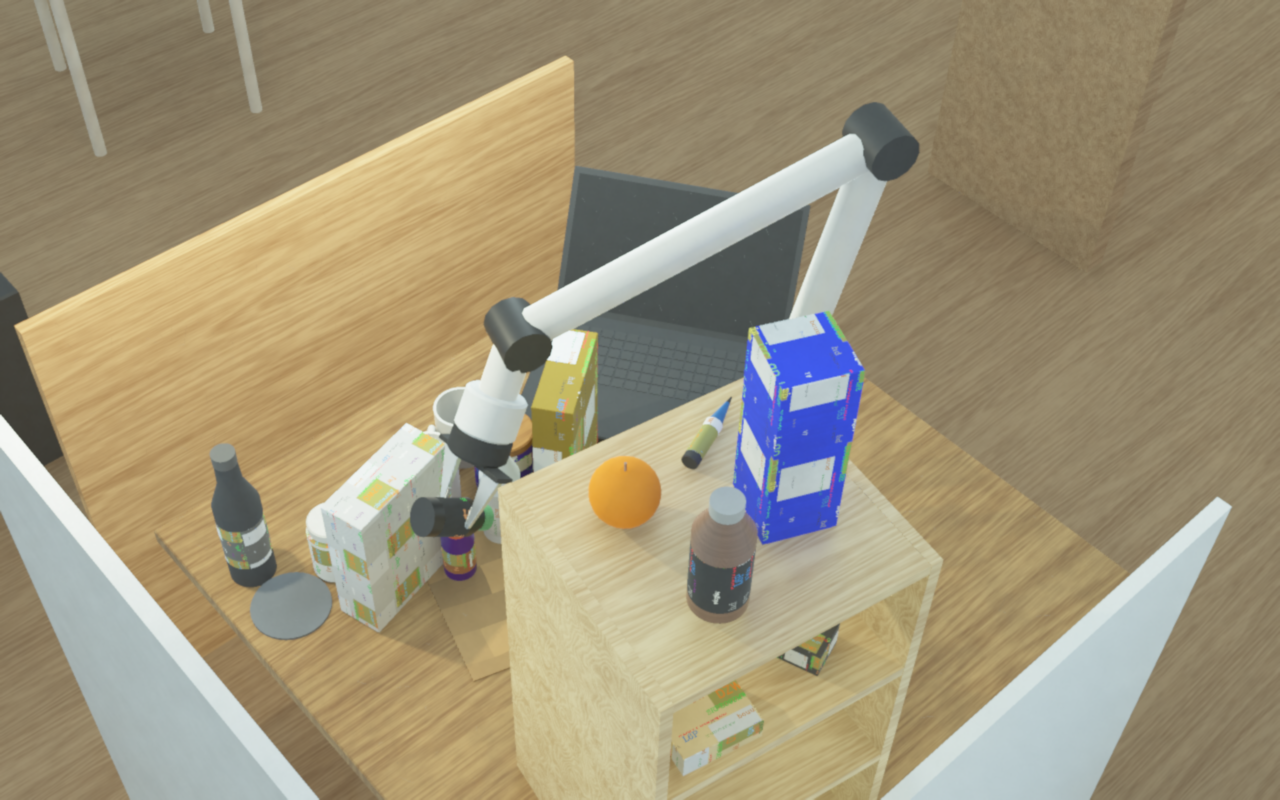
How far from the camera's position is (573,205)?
7.529 ft

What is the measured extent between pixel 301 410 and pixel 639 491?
1.247 m

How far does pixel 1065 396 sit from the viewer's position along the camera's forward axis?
3162mm

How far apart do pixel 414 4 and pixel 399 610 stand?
251.3 centimetres

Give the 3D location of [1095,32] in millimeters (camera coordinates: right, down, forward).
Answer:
(911, -735, 3078)

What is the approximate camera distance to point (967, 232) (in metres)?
3.505

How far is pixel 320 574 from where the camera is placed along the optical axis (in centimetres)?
198.2

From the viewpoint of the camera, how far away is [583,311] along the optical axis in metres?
1.661

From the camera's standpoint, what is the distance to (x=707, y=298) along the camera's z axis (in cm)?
228.6

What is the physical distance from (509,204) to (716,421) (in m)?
1.165

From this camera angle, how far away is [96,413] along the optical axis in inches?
86.17

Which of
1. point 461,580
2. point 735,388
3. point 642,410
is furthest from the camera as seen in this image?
point 642,410

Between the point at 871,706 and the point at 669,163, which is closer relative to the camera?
the point at 871,706

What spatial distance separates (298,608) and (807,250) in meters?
1.800

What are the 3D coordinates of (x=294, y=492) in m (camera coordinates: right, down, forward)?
(-0.470, 0.126, 2.092)

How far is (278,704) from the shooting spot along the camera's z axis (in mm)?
2626

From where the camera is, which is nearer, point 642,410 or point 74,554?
point 74,554
